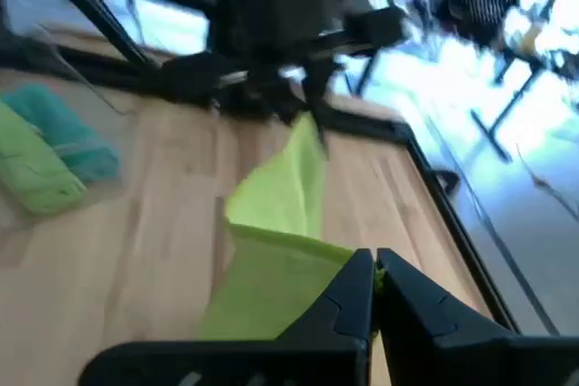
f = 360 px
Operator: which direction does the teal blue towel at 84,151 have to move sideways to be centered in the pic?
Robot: right
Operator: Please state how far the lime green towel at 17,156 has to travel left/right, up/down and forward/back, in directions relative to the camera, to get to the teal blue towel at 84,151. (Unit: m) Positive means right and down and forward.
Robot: [+0.042, -0.011, +0.042]
